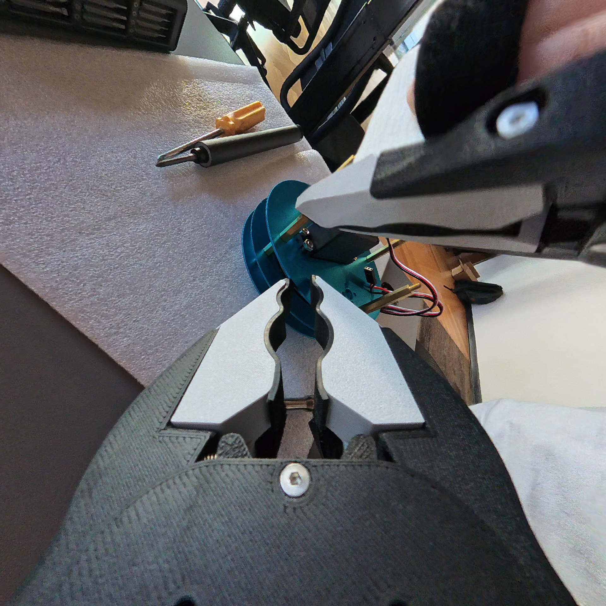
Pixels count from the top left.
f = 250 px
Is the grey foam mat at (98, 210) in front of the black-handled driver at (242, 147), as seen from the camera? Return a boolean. True
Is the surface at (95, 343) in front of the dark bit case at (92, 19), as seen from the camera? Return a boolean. True
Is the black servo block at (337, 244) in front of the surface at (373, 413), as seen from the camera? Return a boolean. False
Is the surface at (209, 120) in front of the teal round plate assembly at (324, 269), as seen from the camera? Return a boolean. False
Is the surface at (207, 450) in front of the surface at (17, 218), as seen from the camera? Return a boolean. True
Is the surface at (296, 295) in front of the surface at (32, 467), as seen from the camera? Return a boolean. False
